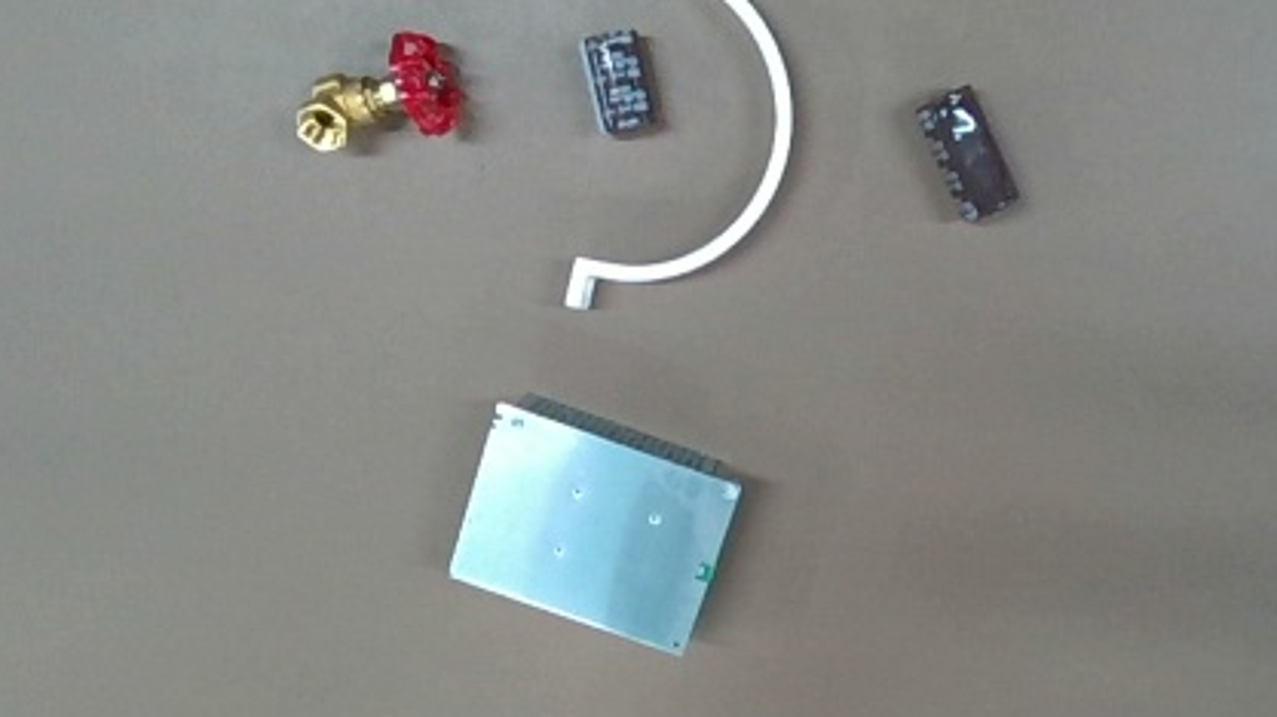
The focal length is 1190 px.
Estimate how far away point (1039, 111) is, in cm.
59.1
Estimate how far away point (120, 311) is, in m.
0.639
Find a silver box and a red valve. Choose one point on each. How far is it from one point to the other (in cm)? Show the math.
Silver box: pixel (595, 522), depth ≈ 60.9 cm
Red valve: pixel (424, 75), depth ≈ 56.3 cm
Difference across the image ≈ 23.0 cm
Depth difference = 60.9 − 56.3 = 4.6 cm
Distance = √(difference across the image² + depth difference²) = √(23.0² + 4.6²) = 23.5 cm
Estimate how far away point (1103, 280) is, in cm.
60.4
